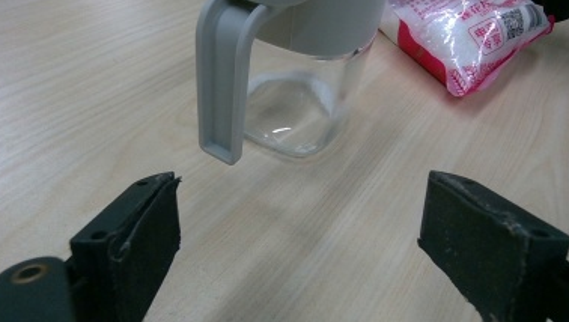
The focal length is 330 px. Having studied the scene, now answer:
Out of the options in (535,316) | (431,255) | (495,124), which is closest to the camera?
(535,316)

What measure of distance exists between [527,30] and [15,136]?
0.363m

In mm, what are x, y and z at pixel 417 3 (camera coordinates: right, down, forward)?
(112, -132, 277)

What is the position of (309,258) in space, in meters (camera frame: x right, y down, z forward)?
(0.011, 0.044, 0.146)

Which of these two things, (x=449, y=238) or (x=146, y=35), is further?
(x=146, y=35)

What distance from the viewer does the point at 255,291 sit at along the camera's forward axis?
0.133 metres

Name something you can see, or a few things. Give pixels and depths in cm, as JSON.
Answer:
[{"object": "bag", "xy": [470, 30], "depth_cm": 24.5}, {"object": "jar", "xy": [295, 112], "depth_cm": 21.7}]

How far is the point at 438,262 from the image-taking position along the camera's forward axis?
0.091 metres

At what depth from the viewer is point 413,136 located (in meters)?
0.216

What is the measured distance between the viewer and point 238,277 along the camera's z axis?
136 millimetres

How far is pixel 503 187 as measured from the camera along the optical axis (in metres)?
0.195

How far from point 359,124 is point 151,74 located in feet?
0.491

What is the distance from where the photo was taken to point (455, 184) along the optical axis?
0.086m

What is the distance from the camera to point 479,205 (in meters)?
0.076

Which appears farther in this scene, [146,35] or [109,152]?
[146,35]

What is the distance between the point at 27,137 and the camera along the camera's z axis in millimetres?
180

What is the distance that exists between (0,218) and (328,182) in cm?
16.0

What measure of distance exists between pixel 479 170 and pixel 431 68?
101 mm
